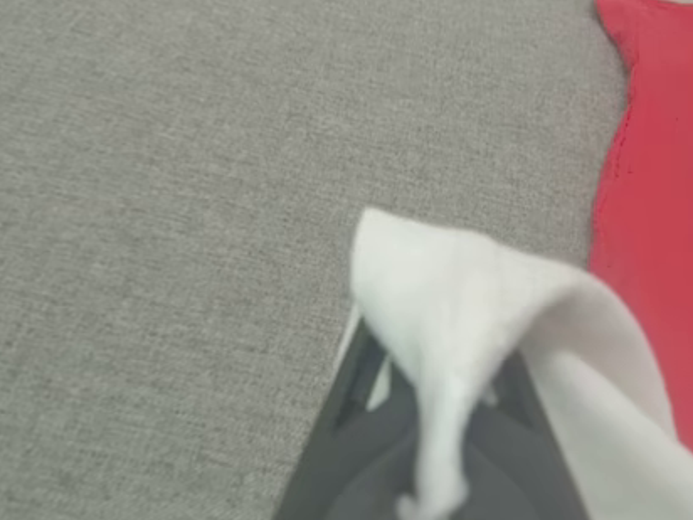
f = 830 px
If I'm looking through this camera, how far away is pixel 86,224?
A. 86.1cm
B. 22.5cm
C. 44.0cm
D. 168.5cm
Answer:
B
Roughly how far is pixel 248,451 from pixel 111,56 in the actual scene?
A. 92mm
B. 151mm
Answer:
B
